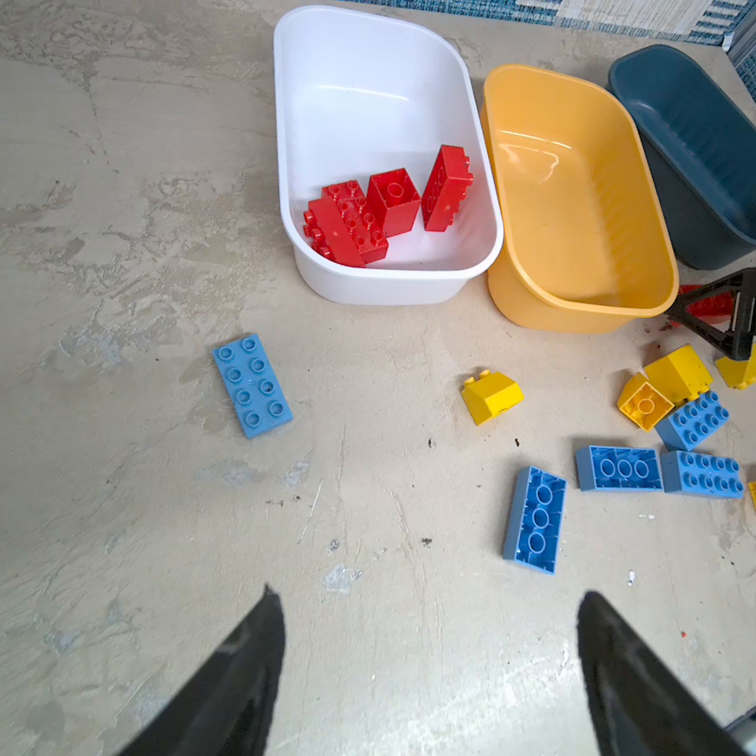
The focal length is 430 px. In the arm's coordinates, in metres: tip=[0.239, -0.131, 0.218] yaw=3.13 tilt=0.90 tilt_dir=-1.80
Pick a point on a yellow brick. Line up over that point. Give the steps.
Yellow brick: at (490, 394)
Going straight down, the gripper lands at: (340, 581)
Offset right in the image: about 0.098 m
Offset up in the image: about 0.118 m
Image right, in the arm's axes = (cos(yaw), sin(yaw)) = (cos(3.13), sin(3.13)) = (-1.000, 0.012)
Image up, in the arm's axes = (-sin(yaw), cos(yaw)) = (-0.012, -1.000)
Move = offset right * image right + offset up * image up = 0.098 * (-1.000, 0.012) + 0.118 * (-0.012, -1.000) = (-0.099, -0.117) m
Goal = tip + move = (0.239, -0.131) + (-0.099, -0.117) = (0.140, -0.248) m
Length of the move = sqrt((-0.099)^2 + (-0.117)^2) = 0.153 m
Already lined up (within 0.02 m)? 0.153 >= 0.02, so no
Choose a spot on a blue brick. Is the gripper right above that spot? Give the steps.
Blue brick: at (245, 368)
Going straight down, the gripper lands at: (340, 581)
Offset right in the image: about -0.076 m
Offset up in the image: about 0.126 m
Image right, in the arm's axes = (cos(yaw), sin(yaw)) = (cos(3.13), sin(3.13)) = (-1.000, 0.012)
Image up, in the arm's axes = (-sin(yaw), cos(yaw)) = (-0.012, -1.000)
Move = offset right * image right + offset up * image up = -0.076 * (-1.000, 0.012) + 0.126 * (-0.012, -1.000) = (0.074, -0.127) m
Goal = tip + move = (0.239, -0.131) + (0.074, -0.127) = (0.313, -0.258) m
Length of the move = sqrt(0.074^2 + (-0.127)^2) = 0.147 m
Lined up (within 0.02 m)? 0.147 >= 0.02, so no
